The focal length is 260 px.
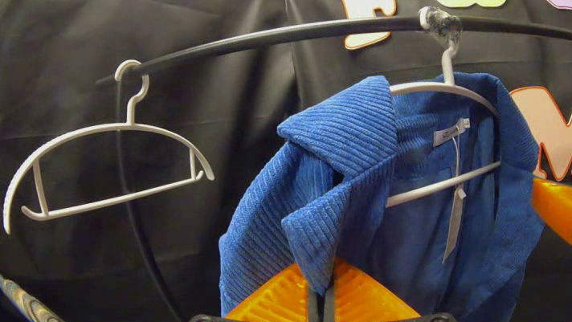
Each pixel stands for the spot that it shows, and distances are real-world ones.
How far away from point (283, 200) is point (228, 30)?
801 millimetres

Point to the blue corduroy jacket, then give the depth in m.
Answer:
(321, 199), 0.117 m

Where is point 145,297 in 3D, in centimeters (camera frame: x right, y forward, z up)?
(-41.1, 54.6, -44.0)

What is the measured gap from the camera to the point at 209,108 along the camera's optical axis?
27.19 inches

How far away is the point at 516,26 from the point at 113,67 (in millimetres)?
739

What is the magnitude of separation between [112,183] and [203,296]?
452 mm

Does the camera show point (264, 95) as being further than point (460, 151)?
Yes

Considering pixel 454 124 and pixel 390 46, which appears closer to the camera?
pixel 454 124

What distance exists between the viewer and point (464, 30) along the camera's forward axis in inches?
6.64

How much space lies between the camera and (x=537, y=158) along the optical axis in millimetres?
161

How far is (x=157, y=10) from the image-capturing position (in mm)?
536

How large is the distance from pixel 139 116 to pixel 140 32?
255mm

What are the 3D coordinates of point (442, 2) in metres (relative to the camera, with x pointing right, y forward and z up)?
(0.441, 0.507, 0.521)

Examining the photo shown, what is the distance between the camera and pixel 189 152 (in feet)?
2.160

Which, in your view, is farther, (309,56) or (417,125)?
(309,56)

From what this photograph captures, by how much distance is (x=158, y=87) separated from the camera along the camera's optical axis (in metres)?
0.579

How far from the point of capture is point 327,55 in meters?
0.801

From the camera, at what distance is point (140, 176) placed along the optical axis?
55.7 centimetres
